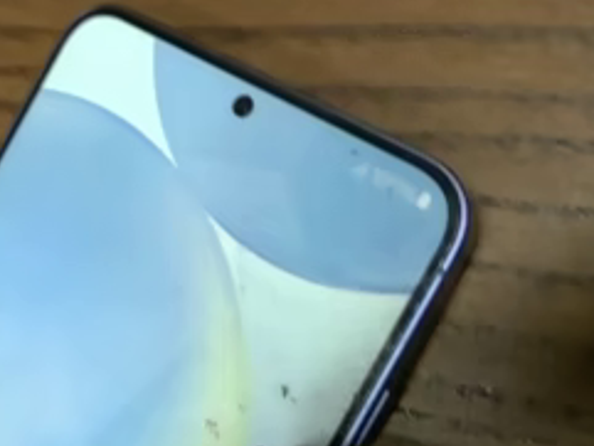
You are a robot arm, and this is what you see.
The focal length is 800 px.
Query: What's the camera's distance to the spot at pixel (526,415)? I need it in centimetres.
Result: The depth is 10.4 centimetres.
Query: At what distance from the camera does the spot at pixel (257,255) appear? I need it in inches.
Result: Its depth is about 4.5 inches.
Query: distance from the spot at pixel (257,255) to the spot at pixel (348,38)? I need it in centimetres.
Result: Close to 3.7 centimetres.
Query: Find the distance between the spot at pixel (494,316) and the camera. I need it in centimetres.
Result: 10.8 centimetres.
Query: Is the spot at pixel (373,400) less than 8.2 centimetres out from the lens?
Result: nope
